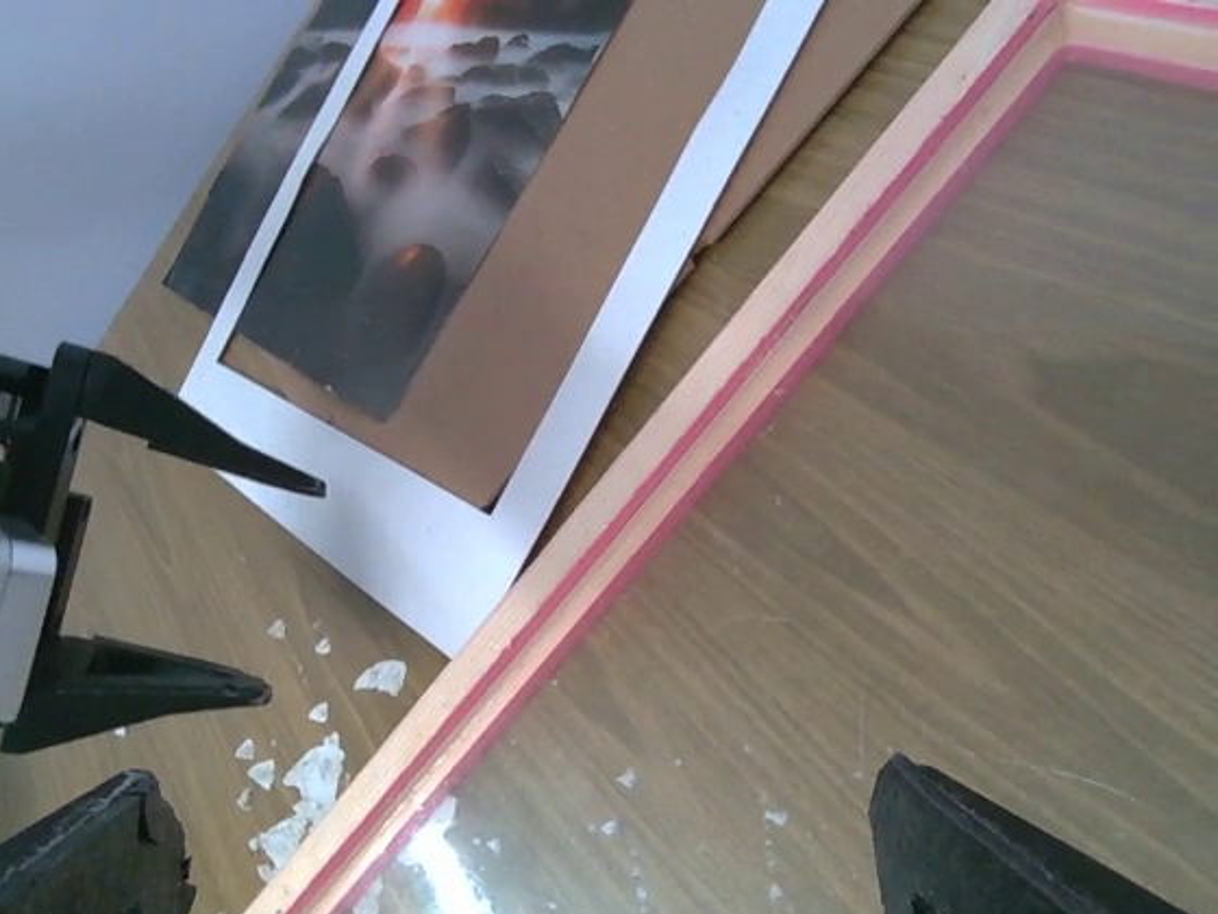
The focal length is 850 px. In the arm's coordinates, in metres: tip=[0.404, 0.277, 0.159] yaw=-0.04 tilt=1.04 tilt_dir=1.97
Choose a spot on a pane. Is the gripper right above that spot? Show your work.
Pane: pixel (784, 817)
Where the gripper would land: (885, 869)
Error right in the picture ≈ -0.024 m
Error up in the picture ≈ 0.014 m
Picture right, in the arm's axes = (cos(yaw), sin(yaw)) = (cos(-0.04), sin(-0.04)) = (0.999, -0.040)
Picture up, in the arm's axes = (-sin(yaw), cos(yaw)) = (0.040, 0.999)
Move = error right × picture right + error up × picture up = -0.024 × (0.999, -0.040) + 0.014 × (0.040, 0.999) = (-0.023, 0.015) m
New position = tip + move = (0.404, 0.277) + (-0.023, 0.015) = (0.381, 0.292) m
Distance to move = √((-0.023)² + 0.015²) = 0.027 m
Lined up (within 0.02 m)? 0.027 ≥ 0.02, so no
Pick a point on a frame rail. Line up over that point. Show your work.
Frame rail: pixel (653, 501)
Where the gripper would land: (885, 869)
Error right in the picture ≈ -0.047 m
Error up in the picture ≈ 0.107 m
Picture right, in the arm's axes = (cos(yaw), sin(yaw)) = (cos(-0.04), sin(-0.04)) = (0.999, -0.040)
Picture up, in the arm's axes = (-sin(yaw), cos(yaw)) = (0.040, 0.999)
Move = error right × picture right + error up × picture up = -0.047 × (0.999, -0.040) + 0.107 × (0.040, 0.999) = (-0.043, 0.109) m
New position = tip + move = (0.404, 0.277) + (-0.043, 0.109) = (0.361, 0.386) m
Distance to move = √((-0.043)² + 0.109²) = 0.117 m
Lined up to begin with (within 0.02 m)? 0.117 ≥ 0.02, so no
